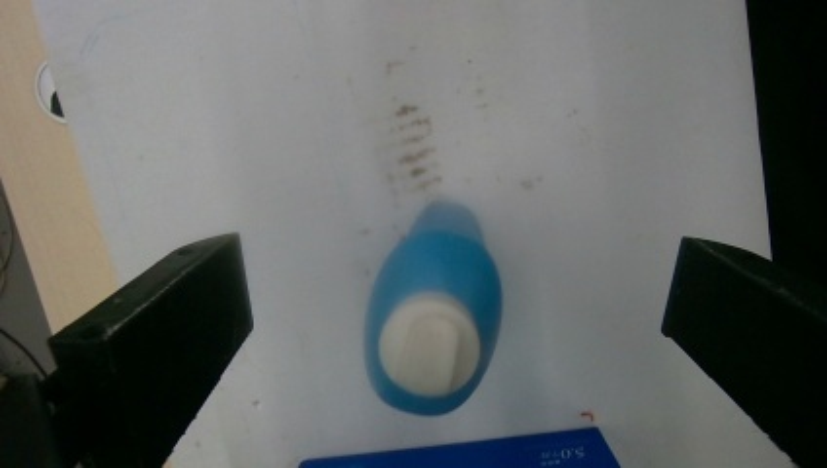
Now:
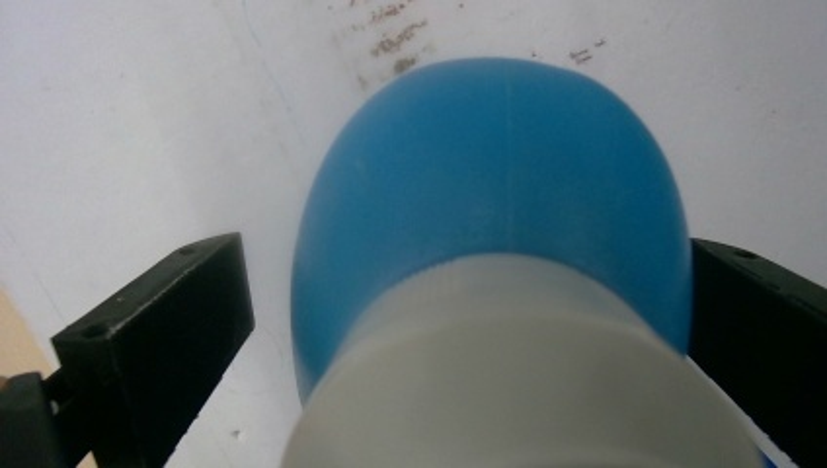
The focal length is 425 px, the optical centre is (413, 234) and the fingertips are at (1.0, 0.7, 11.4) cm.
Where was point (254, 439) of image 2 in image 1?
[270, 410]
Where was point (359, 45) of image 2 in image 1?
[392, 156]
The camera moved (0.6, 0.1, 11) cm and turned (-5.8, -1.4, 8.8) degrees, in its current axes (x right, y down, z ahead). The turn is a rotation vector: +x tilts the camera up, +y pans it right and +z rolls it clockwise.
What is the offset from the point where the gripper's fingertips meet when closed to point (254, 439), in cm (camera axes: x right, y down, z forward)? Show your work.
Same point in image 1: (270, 410)
Lens distortion: small
Without the rotation = (270, 410) rotated by (5.8, 1.4, -8.8) degrees = (311, 378)
Shift in y = 378 - 439 = -61 px
Pixels from centre = 378 - 234 = 144 px
Depth = (focal length × move down - pixels from centre × move ahead) / shift = (425 × 0.1 - 144 × 11) / (-61) = (42.5 - 1584) / (-61) = -1541.5 / (-61) = 25.3 cm
Right of the camera ≈ -9.5 cm
Down from the camera ≈ 12.3 cm
Offset = (right, down, depth) - fingertips = (-9.5, 12.3, 25.3) - (1.0, 0.7, 11.4) = (-10.5, 11.6, 13.9) cm
Between the fingers? no
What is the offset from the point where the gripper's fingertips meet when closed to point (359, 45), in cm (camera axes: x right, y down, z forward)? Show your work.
Same point in image 1: (392, 156)
Lens distortion: small
Without the rotation = (392, 156) rotated by (5.8, 1.4, -8.8) degrees = (387, 114)
Shift in y = 114 - 45 = 69 px
Pixels from centre = 114 - 234 = -120 px
Depth = (focal length × move down - pixels from centre × move ahead) / shift = (425 × 0.1 - (-120) × 11) / 69 = (42.5 - (-1320)) / 69 = 1362.5 / 69 = 19.7 cm
Right of the camera = (x - centre x) × depth / focal length = (359 - 413) × 19.7 / 425 = -2.5 cm
Down from the camera = (y - centre y) × depth / focal length = (45 - 234) × 19.7 / 425 = -8.8 cm
Offset = (right, down, depth) - fingertips = (-2.5, -8.8, 19.7) - (1.0, 0.7, 11.4) = (-3.5, -9.5, 8.3) cm
Between the fingers? no
